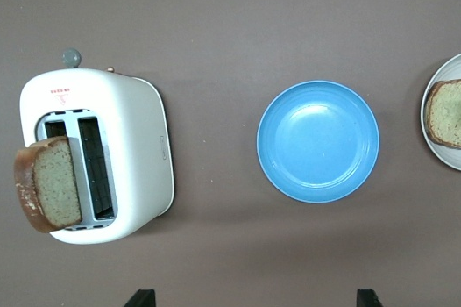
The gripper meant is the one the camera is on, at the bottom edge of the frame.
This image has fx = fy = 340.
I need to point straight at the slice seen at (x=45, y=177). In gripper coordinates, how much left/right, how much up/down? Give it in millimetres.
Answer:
249 millimetres to the left; 33 millimetres up
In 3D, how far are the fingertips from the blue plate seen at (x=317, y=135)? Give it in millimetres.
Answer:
425 millimetres
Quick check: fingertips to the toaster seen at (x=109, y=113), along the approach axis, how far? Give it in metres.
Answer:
0.26 metres
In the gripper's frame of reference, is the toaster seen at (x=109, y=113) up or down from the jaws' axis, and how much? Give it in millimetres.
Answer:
106 millimetres up
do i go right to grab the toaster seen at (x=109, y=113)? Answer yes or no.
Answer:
No
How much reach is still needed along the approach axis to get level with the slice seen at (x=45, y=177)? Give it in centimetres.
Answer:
21 centimetres
